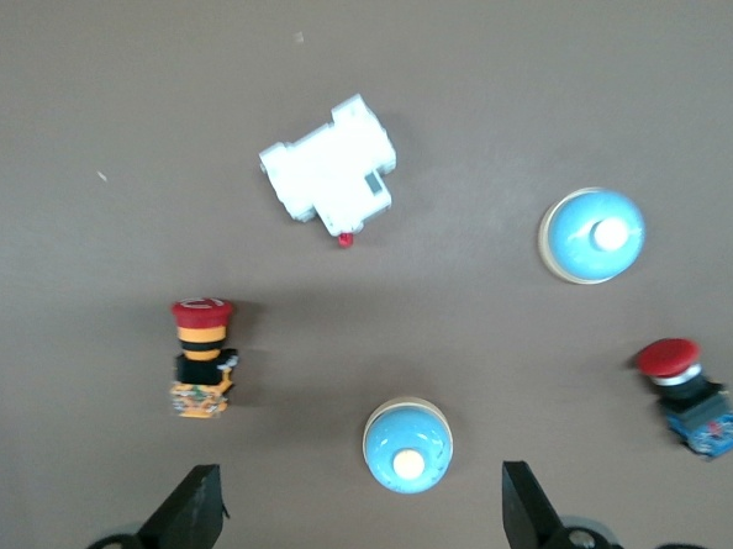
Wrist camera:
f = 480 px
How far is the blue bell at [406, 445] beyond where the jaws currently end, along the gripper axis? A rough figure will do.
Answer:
144 millimeters
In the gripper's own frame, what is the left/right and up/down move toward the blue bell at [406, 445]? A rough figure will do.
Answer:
Right 21 millimeters and down 54 millimeters
